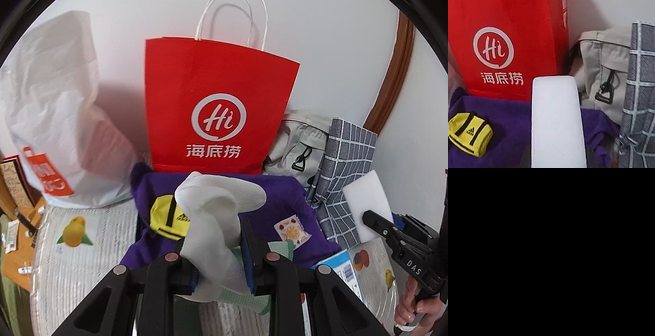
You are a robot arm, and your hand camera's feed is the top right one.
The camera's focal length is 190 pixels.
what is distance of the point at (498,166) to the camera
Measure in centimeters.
About 29.8 centimeters
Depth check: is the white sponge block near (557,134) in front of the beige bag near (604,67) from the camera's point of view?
Yes
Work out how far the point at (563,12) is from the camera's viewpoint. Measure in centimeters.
About 33.4 centimeters
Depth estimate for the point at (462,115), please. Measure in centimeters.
About 36.9 centimeters
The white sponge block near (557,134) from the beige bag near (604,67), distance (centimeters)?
About 24.5 centimeters
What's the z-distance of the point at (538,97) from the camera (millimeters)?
About 111 millimeters
